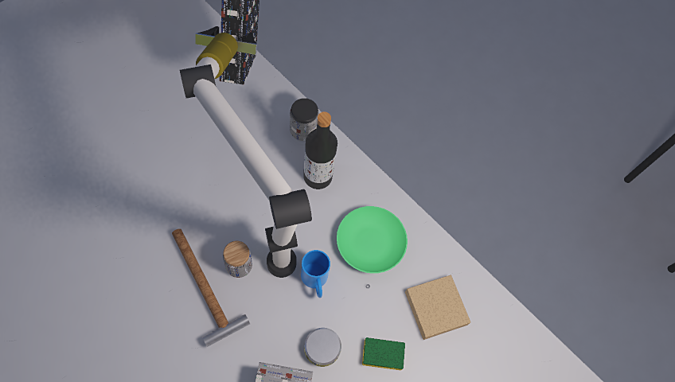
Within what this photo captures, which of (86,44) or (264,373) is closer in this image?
(264,373)

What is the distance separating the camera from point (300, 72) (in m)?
2.643

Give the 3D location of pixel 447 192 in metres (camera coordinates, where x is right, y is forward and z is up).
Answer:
(0.424, 2.470, -0.005)

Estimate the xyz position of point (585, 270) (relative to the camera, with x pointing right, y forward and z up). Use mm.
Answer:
(920, 2382, -294)

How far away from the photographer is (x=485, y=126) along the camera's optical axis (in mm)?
2603

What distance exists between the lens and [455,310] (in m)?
1.529

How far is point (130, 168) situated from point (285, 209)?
762 mm

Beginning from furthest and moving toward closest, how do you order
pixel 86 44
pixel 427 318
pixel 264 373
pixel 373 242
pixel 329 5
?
pixel 329 5
pixel 86 44
pixel 373 242
pixel 427 318
pixel 264 373

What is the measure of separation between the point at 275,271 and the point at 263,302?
0.262 feet

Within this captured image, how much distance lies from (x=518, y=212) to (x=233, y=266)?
135.8 centimetres

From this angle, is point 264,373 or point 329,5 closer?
point 264,373

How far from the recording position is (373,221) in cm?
163.3

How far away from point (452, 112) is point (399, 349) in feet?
4.467

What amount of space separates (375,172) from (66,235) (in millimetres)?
790

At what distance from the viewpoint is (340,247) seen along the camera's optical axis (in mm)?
1574

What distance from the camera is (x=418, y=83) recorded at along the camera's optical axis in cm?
266.2

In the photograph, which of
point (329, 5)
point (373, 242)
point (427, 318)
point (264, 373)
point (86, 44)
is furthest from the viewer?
point (329, 5)

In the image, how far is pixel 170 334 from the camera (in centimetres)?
148.9

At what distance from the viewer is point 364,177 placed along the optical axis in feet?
5.550

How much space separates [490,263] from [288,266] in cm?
107.3

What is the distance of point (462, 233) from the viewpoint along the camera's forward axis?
94.66 inches

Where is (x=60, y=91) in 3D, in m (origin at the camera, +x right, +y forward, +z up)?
(-0.747, 1.728, 0.269)

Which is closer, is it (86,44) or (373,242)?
(373,242)
